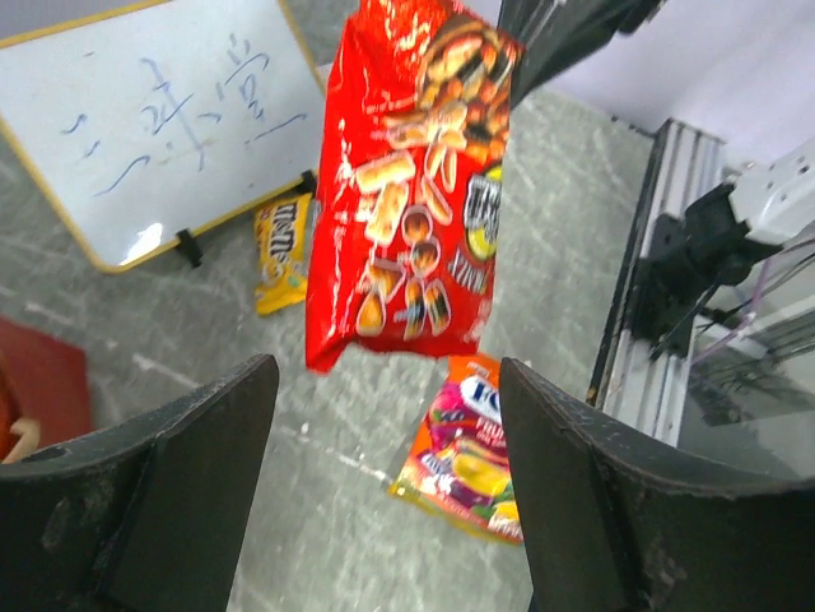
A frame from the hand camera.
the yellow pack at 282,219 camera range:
0.524 m
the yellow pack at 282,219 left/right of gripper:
left
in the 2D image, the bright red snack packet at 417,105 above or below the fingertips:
above
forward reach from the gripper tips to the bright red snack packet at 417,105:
0.072 m
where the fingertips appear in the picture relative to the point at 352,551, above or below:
above
